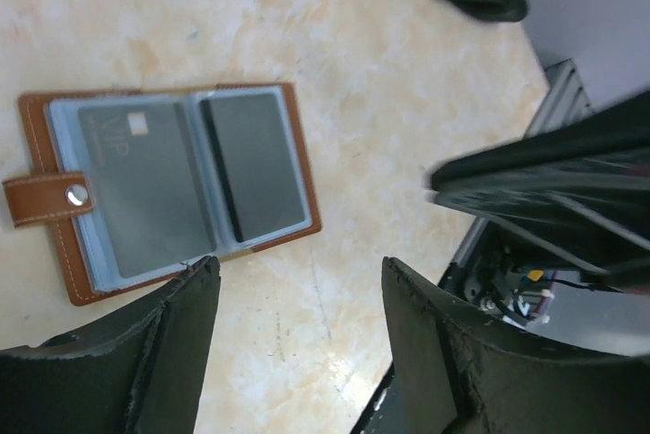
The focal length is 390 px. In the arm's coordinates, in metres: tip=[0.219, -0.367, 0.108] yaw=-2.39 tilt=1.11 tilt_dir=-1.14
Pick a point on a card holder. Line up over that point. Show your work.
Card holder: at (187, 159)
Going straight down, the gripper lands at: (211, 269)
Gap right in the image ~ -0.021 m
Gap up in the image ~ 0.059 m
Image right, in the arm's axes = (cos(yaw), sin(yaw)) = (cos(-2.39), sin(-2.39)) = (-0.731, -0.683)
Image up, in the arm's axes = (-sin(yaw), cos(yaw)) = (0.683, -0.731)
Move = gap right * image right + gap up * image up = -0.021 * (-0.731, -0.683) + 0.059 * (0.683, -0.731) = (0.056, -0.029) m
Target = tip + move = (0.219, -0.367) + (0.056, -0.029) = (0.275, -0.396) m
Distance to move = sqrt(0.056**2 + (-0.029)**2) = 0.063 m
Lined up to begin with (within 0.02 m)? 0.063 >= 0.02, so no
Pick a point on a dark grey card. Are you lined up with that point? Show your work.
Dark grey card: at (145, 179)
Going straight down, the gripper lands at: (211, 269)
Gap right in the image ~ -0.043 m
Gap up in the image ~ 0.045 m
Image right, in the arm's axes = (cos(yaw), sin(yaw)) = (cos(-2.39), sin(-2.39)) = (-0.731, -0.683)
Image up, in the arm's axes = (-sin(yaw), cos(yaw)) = (0.683, -0.731)
Move = gap right * image right + gap up * image up = -0.043 * (-0.731, -0.683) + 0.045 * (0.683, -0.731) = (0.062, -0.004) m
Target = tip + move = (0.219, -0.367) + (0.062, -0.004) = (0.281, -0.371) m
Distance to move = sqrt(0.062**2 + (-0.004)**2) = 0.062 m
Lined up (within 0.02 m)? 0.062 >= 0.02, so no
